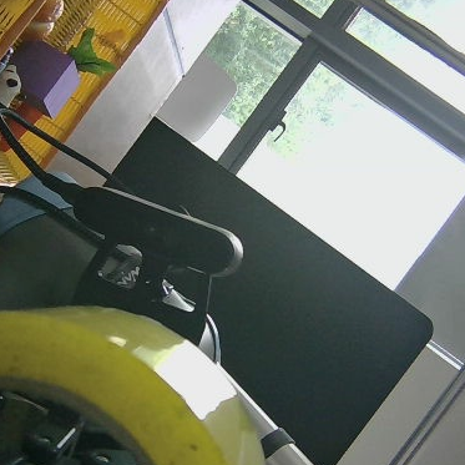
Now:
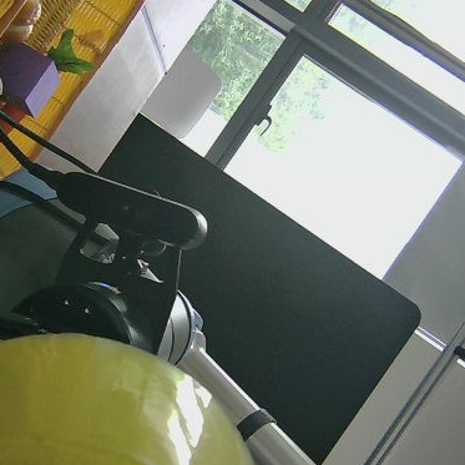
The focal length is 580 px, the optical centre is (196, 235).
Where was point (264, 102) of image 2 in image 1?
[279, 108]
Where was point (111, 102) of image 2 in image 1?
[128, 104]
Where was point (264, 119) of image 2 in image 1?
[278, 124]
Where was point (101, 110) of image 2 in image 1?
[118, 112]
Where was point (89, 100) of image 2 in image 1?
[105, 101]
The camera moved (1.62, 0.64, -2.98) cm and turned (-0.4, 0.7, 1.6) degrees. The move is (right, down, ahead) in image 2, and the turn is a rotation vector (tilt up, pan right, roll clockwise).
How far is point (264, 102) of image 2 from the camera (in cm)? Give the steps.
Same point in image 1: (279, 108)
Lens distortion: small
Without the rotation = (279, 108) rotated by (0.4, -0.7, -1.6) degrees = (268, 102)
Disparity in x = 268 − 264 = 4 px, too small to triangulate
Depth by eye ≈ 283.2 cm
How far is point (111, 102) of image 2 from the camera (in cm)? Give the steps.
Same point in image 1: (128, 104)
Lens distortion: small
Without the rotation = (128, 104) rotated by (0.4, -0.7, -1.6) degrees = (117, 102)
Disparity in x = 117 − 111 = 6 px, too small to triangulate
Depth by eye ≈ 118.9 cm
